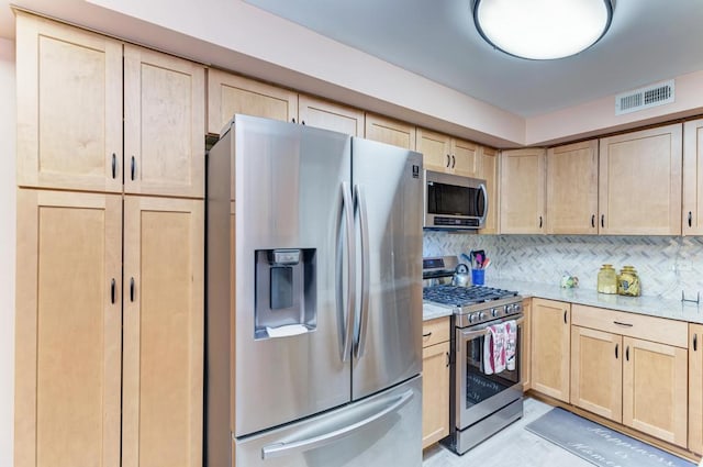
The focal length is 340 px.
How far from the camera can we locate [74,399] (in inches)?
51.1

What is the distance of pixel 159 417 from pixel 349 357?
0.85 meters

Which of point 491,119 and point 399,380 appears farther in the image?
point 491,119

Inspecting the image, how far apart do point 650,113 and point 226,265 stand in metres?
2.87

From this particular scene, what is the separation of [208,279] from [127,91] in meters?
0.86

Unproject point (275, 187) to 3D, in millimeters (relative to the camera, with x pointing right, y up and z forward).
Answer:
(-286, 173, 1280)

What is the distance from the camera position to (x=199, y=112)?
5.19 feet

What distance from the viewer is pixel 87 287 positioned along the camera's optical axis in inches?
52.2

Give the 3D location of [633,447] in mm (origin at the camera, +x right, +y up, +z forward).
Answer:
(1892, -1438, 2295)

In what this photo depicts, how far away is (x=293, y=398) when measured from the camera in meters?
1.32

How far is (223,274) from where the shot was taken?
4.55ft

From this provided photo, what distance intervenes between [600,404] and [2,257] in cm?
367

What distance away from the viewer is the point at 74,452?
51.1 inches

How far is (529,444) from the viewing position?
2344 millimetres

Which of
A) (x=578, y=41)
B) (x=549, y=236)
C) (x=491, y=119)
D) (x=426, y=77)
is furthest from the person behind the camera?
(x=549, y=236)

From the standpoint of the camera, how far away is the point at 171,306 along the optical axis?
4.91ft

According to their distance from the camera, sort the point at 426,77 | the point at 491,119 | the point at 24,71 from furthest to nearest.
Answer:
the point at 491,119 > the point at 426,77 > the point at 24,71

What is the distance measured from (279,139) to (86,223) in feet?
2.71

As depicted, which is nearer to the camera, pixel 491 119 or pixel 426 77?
pixel 426 77

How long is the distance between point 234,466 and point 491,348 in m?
1.80

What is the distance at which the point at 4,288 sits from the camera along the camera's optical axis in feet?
4.83

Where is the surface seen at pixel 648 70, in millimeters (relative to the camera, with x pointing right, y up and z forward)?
(1849, 1012, 2127)

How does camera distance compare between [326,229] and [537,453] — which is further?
[537,453]
